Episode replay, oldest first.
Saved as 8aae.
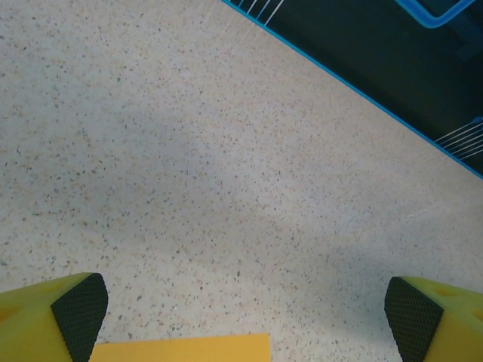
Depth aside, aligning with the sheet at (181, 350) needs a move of 2.0 in left and 6.1 in down.
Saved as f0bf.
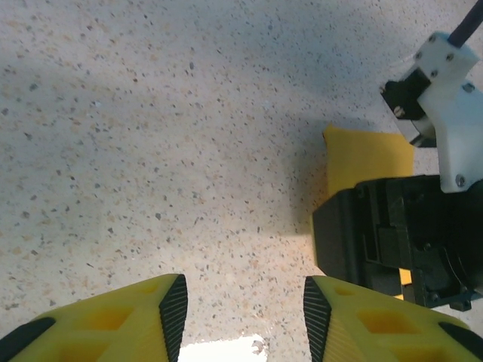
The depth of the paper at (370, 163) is 9.3 in.
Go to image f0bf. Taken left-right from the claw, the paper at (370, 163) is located 3.9 in right.
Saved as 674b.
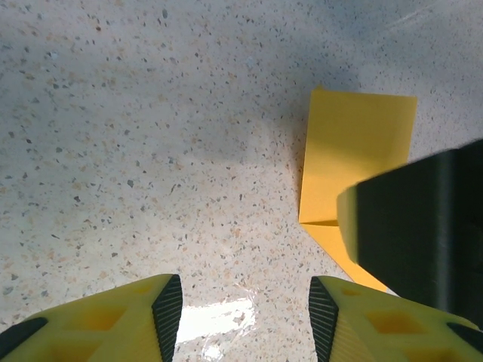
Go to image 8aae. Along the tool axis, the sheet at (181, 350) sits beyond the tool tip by 3.0 in.
